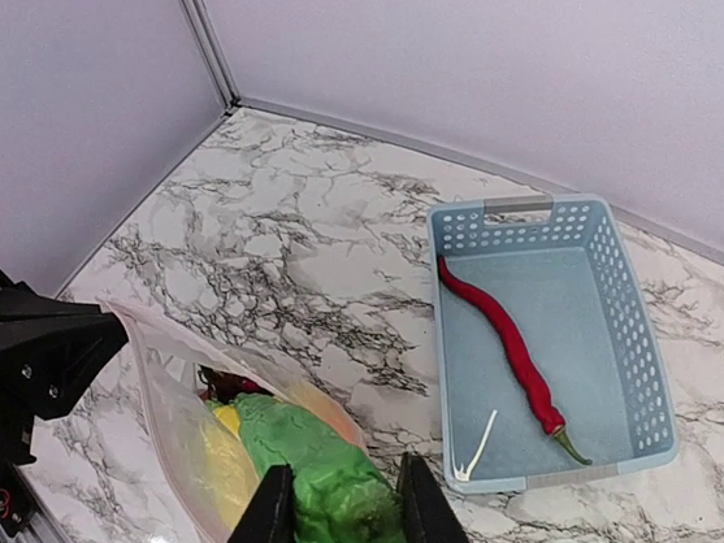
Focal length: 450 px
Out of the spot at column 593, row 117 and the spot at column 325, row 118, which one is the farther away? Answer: The spot at column 325, row 118.
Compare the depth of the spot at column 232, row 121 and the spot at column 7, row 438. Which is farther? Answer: The spot at column 232, row 121.
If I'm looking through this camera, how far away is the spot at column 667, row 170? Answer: 0.465 m.
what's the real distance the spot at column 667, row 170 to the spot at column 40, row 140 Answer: 0.892 m.
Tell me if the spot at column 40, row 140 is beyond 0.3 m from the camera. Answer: Yes.
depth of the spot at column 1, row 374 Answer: 0.166 m.
